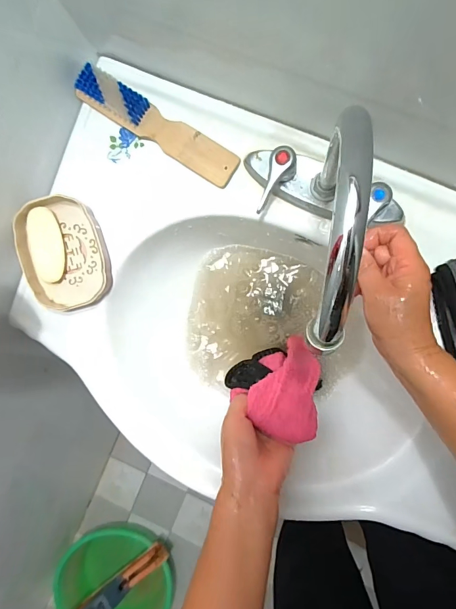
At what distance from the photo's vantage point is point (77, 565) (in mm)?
1231

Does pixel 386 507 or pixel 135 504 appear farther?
pixel 135 504

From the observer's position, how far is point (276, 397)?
0.392m

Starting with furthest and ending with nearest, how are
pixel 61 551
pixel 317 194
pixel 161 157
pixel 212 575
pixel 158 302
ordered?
1. pixel 61 551
2. pixel 158 302
3. pixel 161 157
4. pixel 317 194
5. pixel 212 575

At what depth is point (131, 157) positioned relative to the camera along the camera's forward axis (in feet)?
1.477

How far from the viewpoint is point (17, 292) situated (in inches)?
18.69

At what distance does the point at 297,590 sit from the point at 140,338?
1.485 feet

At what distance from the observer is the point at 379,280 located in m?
0.337

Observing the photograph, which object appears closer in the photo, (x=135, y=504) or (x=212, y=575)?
(x=212, y=575)

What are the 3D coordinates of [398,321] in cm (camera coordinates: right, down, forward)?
(15.1, 1.5, 32.9)

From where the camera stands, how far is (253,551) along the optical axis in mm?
330

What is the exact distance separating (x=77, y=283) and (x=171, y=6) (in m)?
0.359

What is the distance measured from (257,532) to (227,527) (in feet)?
0.093

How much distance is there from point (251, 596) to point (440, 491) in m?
0.234

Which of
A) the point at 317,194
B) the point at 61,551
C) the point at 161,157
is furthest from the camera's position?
the point at 61,551

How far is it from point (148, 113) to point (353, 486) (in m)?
0.498

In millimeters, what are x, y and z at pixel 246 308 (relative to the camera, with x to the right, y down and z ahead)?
(26, 5, 519)

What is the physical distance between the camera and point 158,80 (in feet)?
1.422

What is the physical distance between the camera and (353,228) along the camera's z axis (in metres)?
0.189

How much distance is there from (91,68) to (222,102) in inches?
6.07

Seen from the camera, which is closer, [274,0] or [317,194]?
[317,194]

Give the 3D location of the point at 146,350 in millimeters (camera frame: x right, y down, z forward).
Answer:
(-109, 62, 500)

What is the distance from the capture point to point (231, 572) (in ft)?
1.049
